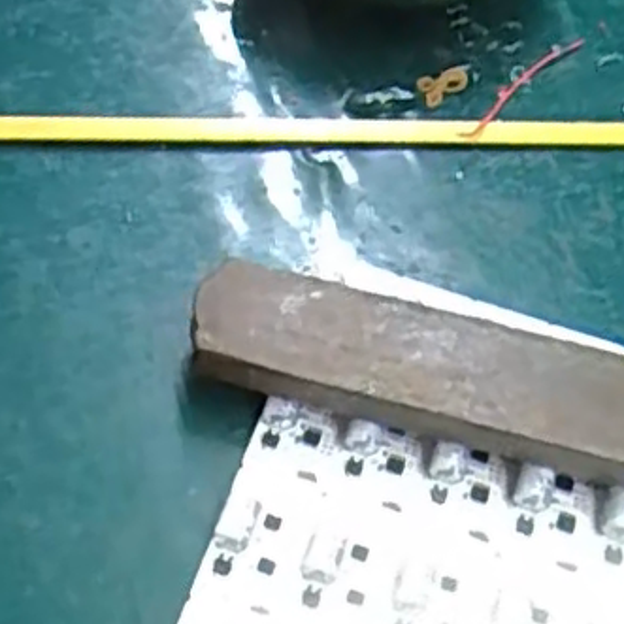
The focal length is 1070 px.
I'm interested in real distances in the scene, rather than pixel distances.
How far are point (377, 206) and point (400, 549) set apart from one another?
4.76 inches

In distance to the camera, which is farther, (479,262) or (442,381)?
(479,262)

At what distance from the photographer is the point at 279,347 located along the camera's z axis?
30.5 centimetres

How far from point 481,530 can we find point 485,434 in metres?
0.03

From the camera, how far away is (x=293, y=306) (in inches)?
12.34

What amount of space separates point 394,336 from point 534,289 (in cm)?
6.9

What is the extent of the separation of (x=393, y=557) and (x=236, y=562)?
0.04 m

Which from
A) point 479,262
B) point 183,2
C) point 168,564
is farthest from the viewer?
point 183,2

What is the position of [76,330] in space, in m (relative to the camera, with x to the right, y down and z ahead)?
(-0.073, 0.006, 0.332)

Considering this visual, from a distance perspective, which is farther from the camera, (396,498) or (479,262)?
(479,262)

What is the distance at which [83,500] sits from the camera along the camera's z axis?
302 millimetres

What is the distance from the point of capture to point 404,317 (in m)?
0.31

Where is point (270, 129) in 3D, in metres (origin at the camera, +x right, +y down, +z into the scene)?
(-0.015, -0.066, 0.381)

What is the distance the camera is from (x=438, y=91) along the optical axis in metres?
0.40

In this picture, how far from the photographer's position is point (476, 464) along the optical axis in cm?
31.7

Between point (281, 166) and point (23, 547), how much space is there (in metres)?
0.15

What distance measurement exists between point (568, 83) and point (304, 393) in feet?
0.59

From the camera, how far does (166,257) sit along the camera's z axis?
352 millimetres

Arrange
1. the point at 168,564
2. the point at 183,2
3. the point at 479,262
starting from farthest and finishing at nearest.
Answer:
the point at 183,2 → the point at 479,262 → the point at 168,564

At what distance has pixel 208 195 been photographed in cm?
36.6

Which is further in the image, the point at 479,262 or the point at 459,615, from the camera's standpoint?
the point at 479,262

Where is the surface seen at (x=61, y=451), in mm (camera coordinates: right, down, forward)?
(-72, 40, 312)

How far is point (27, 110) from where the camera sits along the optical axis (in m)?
0.38
